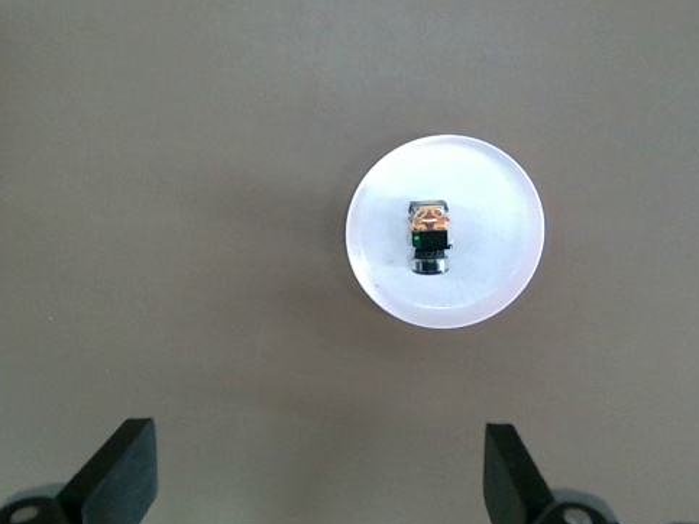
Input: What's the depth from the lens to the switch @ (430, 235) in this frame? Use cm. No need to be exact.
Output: Close to 51 centimeters.
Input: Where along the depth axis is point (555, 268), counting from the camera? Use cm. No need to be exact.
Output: Its depth is about 54 centimeters.
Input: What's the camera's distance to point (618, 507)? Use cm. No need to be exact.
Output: About 61 centimeters from the camera.
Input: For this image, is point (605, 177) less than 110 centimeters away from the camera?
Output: yes
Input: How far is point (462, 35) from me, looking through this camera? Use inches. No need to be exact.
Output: I'd estimate 19 inches.
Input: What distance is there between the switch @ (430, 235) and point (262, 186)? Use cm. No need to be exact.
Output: ~17 centimeters
